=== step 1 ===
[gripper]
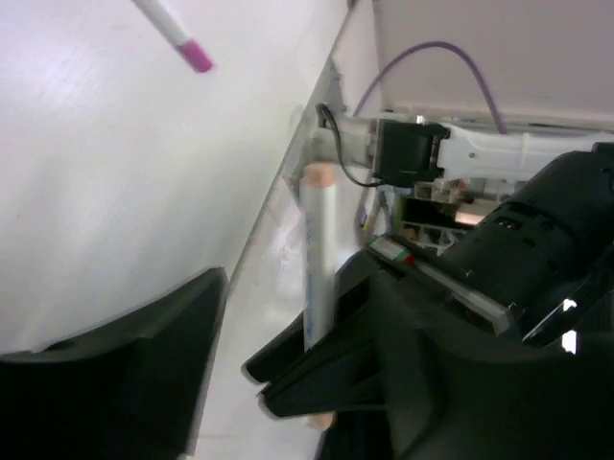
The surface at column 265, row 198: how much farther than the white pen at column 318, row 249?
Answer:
27.5 cm.
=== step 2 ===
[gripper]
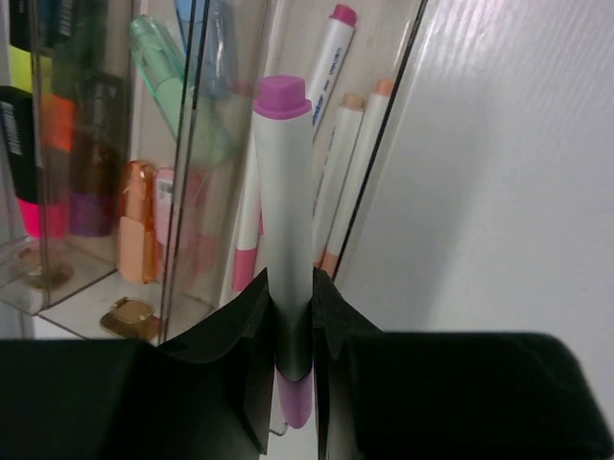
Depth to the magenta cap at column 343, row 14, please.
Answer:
16.9 cm.
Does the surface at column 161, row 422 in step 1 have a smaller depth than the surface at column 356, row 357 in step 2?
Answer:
No.
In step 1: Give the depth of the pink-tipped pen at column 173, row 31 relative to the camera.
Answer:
24.9 cm.
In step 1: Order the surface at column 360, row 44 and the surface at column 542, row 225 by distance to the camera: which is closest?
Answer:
The surface at column 542, row 225.
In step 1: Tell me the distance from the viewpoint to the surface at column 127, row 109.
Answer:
23.2 cm.
